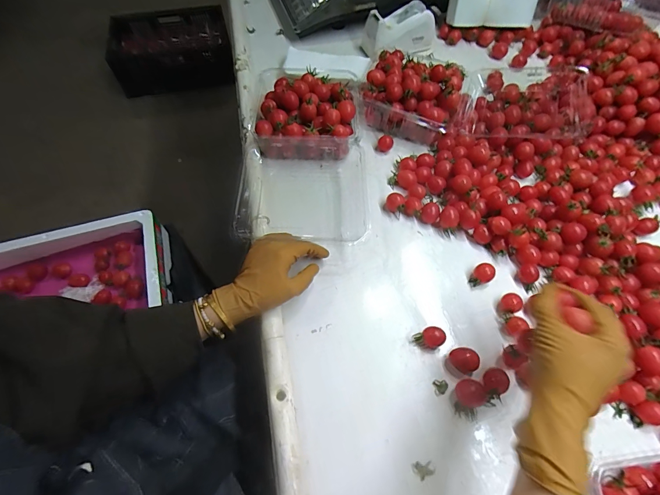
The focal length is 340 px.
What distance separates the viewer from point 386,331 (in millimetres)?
420

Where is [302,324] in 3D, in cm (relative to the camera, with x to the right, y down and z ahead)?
(-3.5, 9.6, 42.0)

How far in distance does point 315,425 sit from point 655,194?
0.59 m

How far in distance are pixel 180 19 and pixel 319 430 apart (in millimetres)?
1805

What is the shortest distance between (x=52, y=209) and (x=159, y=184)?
0.51 meters

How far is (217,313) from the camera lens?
14.83 inches

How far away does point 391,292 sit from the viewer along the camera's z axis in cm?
44.2

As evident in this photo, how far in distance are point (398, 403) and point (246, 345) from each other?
231 millimetres

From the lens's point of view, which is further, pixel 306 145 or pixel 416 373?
pixel 306 145

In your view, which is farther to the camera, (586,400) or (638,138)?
(638,138)

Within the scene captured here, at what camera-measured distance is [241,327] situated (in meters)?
0.52

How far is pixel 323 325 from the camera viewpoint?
0.42 metres

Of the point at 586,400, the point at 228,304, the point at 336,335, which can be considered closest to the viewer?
the point at 586,400

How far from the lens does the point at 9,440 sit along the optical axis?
24.1 centimetres

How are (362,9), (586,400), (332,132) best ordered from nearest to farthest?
(586,400) < (332,132) < (362,9)

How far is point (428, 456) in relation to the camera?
13.85 inches

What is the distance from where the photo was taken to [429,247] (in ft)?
1.57

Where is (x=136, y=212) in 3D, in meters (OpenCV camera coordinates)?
(-0.372, -0.068, 0.646)

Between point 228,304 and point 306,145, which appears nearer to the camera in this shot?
point 228,304

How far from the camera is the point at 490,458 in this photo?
35.5 centimetres

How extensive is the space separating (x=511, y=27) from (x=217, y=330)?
0.80 metres

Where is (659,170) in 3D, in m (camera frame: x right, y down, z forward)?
(0.526, -0.123, 0.537)

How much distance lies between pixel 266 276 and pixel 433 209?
0.26 m
